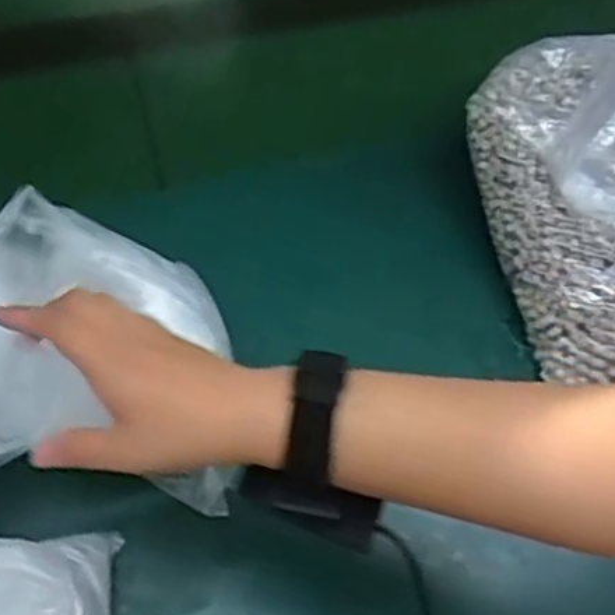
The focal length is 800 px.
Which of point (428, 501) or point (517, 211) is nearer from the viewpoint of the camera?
point (428, 501)

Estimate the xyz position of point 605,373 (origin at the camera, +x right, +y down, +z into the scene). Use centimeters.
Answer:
(20.7, 4.3, 59.1)

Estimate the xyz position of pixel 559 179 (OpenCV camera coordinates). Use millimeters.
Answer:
(180, -93, 581)

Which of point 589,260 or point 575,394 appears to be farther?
point 589,260

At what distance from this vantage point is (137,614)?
50.9 cm

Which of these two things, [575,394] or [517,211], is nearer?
[575,394]

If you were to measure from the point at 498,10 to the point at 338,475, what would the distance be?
623 millimetres

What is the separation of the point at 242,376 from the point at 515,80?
0.349 m

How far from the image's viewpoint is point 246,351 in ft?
2.661

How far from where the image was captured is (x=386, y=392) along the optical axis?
39.4 cm

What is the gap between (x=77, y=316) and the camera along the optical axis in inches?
15.93

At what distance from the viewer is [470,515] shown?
38.6cm

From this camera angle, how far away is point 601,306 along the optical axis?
57.9 centimetres

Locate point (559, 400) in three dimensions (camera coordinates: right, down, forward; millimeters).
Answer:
(114, 40, 386)

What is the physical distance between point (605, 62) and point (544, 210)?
0.128m

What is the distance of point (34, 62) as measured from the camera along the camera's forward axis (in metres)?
0.714

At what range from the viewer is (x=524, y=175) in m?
0.597

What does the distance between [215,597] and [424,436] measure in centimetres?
21.5

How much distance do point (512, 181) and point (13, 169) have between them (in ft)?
1.529

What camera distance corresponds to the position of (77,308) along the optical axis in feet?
1.343

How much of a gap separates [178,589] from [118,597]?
1.44 inches
